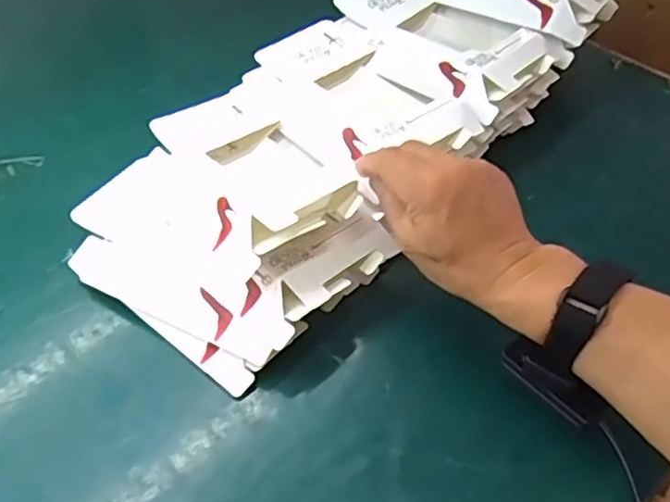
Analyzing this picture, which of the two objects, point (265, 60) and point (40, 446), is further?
point (265, 60)

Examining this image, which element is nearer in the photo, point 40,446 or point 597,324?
point 597,324

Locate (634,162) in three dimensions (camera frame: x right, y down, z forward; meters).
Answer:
(0.266, -0.079, 0.575)

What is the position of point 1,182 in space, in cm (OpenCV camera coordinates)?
(-30.6, -6.3, 60.8)

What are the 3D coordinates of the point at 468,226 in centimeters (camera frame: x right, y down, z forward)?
(8.2, -1.5, 39.9)

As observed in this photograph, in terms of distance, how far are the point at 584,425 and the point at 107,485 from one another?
0.301m

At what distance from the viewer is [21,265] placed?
538 millimetres

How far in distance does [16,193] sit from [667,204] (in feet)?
1.874

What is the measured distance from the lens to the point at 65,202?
1.914 ft

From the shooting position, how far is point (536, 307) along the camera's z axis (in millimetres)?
380

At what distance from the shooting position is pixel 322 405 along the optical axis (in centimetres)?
44.6

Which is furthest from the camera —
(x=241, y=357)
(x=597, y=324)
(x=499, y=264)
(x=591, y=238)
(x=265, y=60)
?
(x=265, y=60)

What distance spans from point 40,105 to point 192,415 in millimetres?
408

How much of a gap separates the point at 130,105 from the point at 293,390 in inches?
14.26

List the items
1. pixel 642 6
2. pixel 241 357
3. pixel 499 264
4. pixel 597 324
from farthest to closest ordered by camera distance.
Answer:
pixel 642 6
pixel 241 357
pixel 499 264
pixel 597 324

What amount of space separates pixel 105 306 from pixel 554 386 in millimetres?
333

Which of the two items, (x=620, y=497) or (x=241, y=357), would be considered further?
(x=241, y=357)

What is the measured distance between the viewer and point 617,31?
2.681 ft

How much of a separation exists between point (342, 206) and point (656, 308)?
0.704ft

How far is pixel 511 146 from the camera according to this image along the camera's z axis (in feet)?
2.033

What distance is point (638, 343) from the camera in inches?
13.86

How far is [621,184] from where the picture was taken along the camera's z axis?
558 millimetres

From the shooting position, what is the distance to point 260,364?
452 mm
